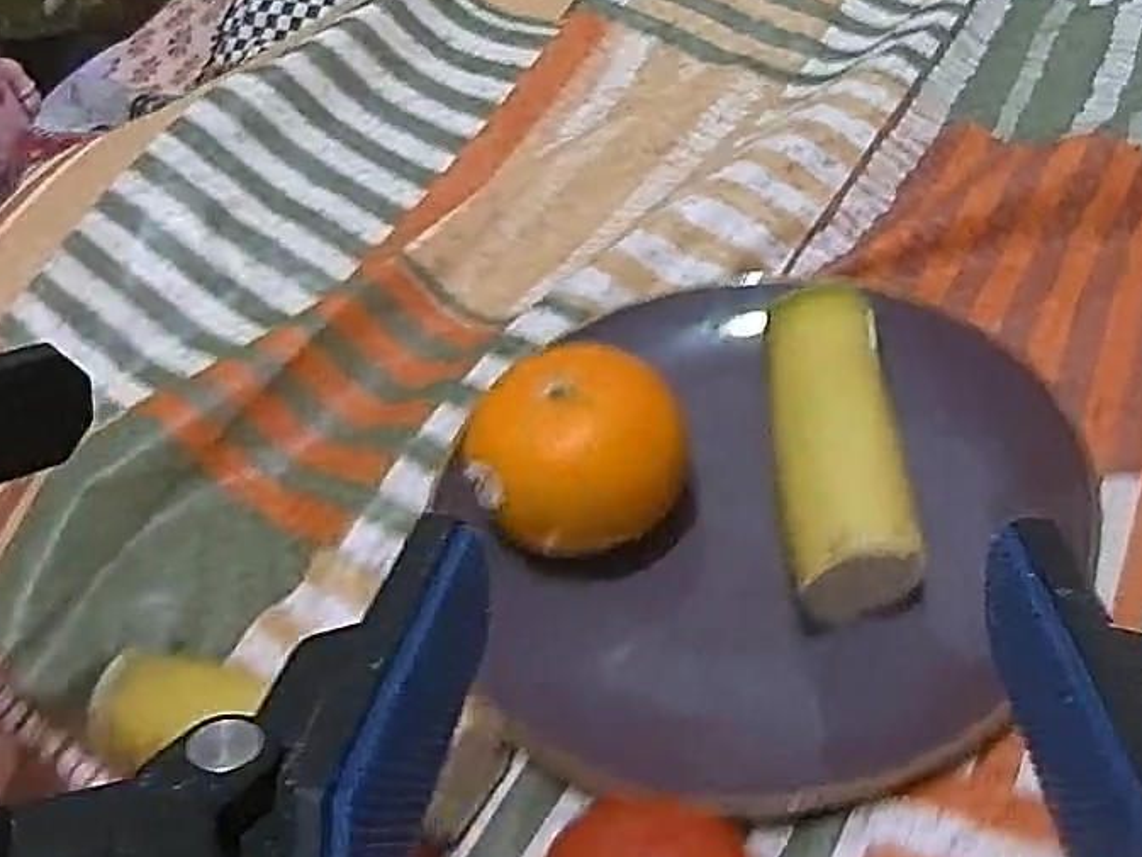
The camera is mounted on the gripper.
<question>Is the orange at x=576, y=445 too wide to fit between gripper fingers opened all the way to 50 mm?</question>
<answer>yes</answer>
<question>Along the camera's axes, how far is it from the dark purple plate at x=660, y=666 to the orange at x=576, y=445 in each of left/right, up/down and forward/back? A rough figure will do.</question>
<answer>left by 23 mm, up by 59 mm, forward by 11 mm</answer>
